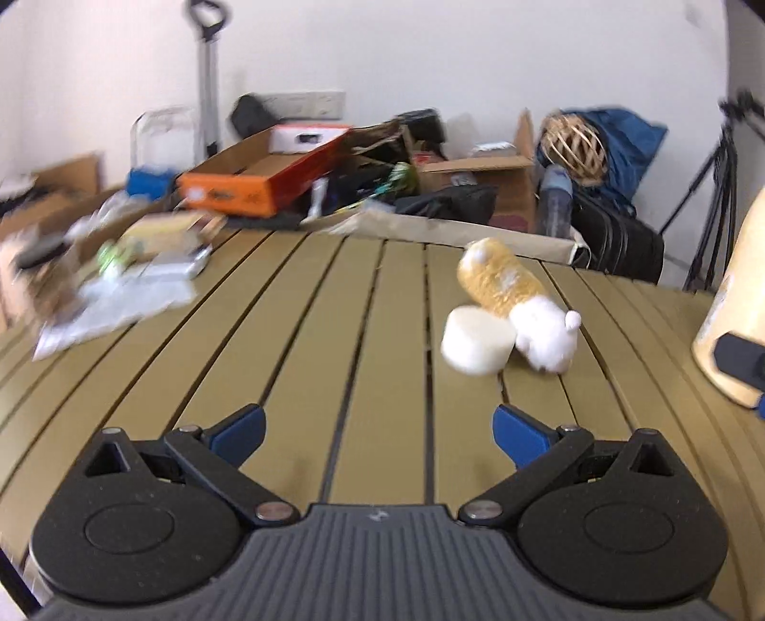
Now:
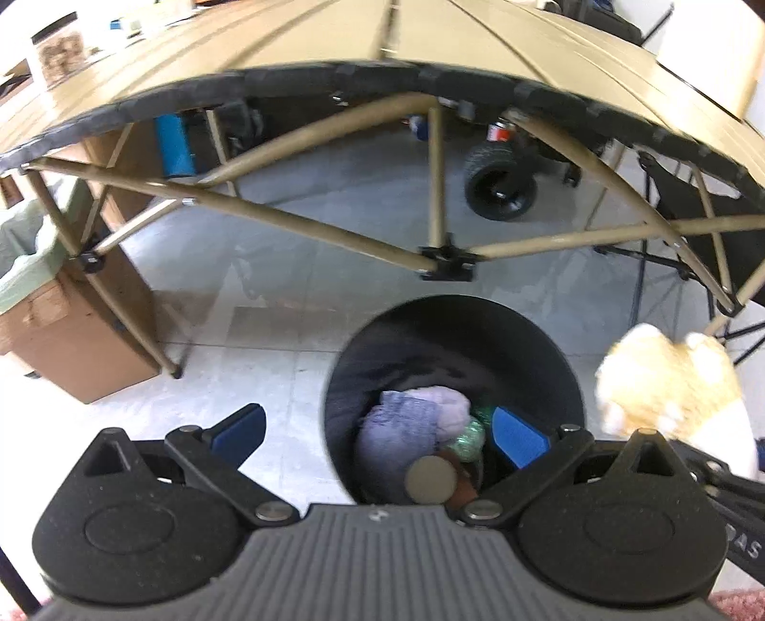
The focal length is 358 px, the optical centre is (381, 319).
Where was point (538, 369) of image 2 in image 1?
out of view
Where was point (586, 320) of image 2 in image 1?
hidden
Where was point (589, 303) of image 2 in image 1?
hidden
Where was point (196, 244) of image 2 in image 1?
hidden
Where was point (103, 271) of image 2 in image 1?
hidden
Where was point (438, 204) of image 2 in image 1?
hidden
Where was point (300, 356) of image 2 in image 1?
hidden
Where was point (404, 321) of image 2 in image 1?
out of view
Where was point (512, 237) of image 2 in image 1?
hidden
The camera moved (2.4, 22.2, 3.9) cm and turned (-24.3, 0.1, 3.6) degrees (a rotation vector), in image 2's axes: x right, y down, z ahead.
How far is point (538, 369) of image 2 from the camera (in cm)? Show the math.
Match in image 1: out of view, so can't triangulate
Depth by eye ~ 31.9 cm
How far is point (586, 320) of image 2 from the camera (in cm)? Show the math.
Match in image 1: hidden, so can't triangulate
Depth by eye ~ 64.0 cm
